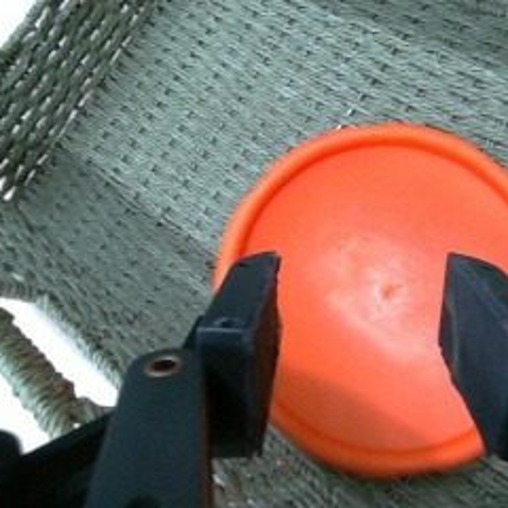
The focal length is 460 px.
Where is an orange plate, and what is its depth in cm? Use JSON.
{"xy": [386, 195], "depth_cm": 21.5}
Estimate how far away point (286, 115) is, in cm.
27.6
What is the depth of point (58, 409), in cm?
14.2
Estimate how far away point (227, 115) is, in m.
0.29
